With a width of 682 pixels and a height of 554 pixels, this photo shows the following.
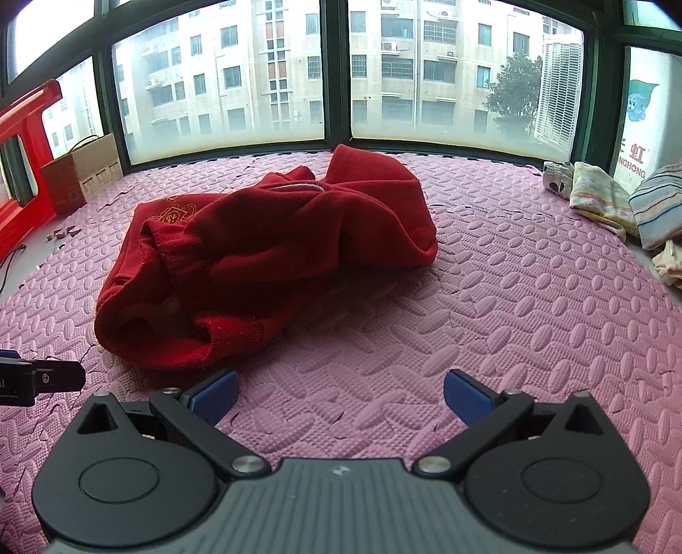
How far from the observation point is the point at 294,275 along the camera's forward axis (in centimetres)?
20.7

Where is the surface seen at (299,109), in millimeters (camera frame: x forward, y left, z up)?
(609, 90, 410)

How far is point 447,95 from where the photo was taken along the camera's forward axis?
0.56 meters

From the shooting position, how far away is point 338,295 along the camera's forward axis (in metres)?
0.25

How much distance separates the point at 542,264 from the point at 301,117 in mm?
582

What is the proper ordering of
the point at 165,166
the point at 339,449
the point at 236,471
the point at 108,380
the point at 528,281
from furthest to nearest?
the point at 165,166, the point at 528,281, the point at 108,380, the point at 339,449, the point at 236,471

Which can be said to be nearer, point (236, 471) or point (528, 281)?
point (236, 471)

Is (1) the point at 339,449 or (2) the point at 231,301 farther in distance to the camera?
(2) the point at 231,301

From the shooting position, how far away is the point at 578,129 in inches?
20.70

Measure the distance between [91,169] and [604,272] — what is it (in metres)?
0.97

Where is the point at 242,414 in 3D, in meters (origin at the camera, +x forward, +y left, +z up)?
(0.164, 0.055, -0.068)

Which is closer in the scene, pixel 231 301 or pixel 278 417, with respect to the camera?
pixel 278 417

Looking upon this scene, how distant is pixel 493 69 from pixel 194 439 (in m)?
0.77

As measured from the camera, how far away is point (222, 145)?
66.9 cm

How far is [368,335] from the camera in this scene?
8.36 inches

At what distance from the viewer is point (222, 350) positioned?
6.64 inches

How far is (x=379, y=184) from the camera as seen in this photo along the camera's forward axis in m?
0.27

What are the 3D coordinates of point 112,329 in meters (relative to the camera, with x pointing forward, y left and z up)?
(0.166, 0.148, -0.022)

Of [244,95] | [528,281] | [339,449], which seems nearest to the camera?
[339,449]

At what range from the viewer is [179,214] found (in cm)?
29.7

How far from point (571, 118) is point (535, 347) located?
2.337 feet

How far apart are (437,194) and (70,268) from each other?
52.3cm

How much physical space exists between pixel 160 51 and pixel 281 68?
0.33 meters
